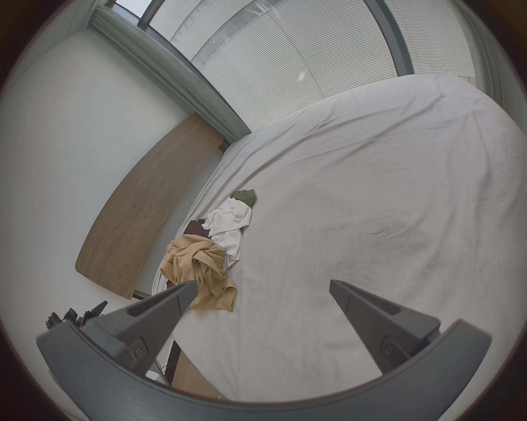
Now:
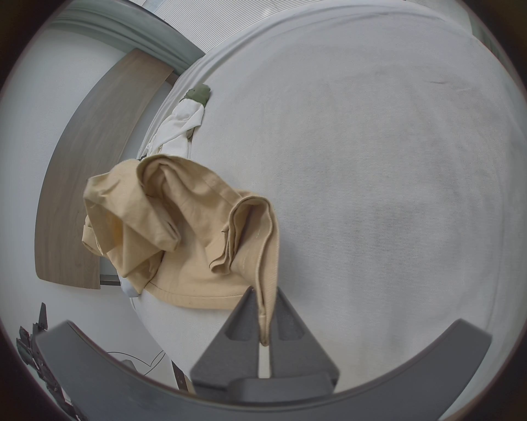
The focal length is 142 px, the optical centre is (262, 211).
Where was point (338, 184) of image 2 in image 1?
[303, 286]
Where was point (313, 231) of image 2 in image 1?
[290, 301]
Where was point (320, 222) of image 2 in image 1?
[293, 298]
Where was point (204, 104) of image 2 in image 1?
[251, 207]
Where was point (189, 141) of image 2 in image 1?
[242, 234]
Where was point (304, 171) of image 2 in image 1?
[293, 277]
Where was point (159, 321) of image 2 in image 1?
[196, 334]
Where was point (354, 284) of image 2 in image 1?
[300, 323]
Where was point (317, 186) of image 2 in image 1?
[296, 284]
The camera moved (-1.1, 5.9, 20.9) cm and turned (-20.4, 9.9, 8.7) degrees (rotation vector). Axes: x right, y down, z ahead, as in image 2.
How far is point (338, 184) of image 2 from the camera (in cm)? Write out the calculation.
Match in image 1: (303, 286)
Lens distortion: too large to triangulate
Depth ≈ 10.0 cm
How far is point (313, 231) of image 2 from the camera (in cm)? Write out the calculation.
Match in image 1: (290, 301)
Lens distortion: too large to triangulate
Depth ≈ 10.1 cm
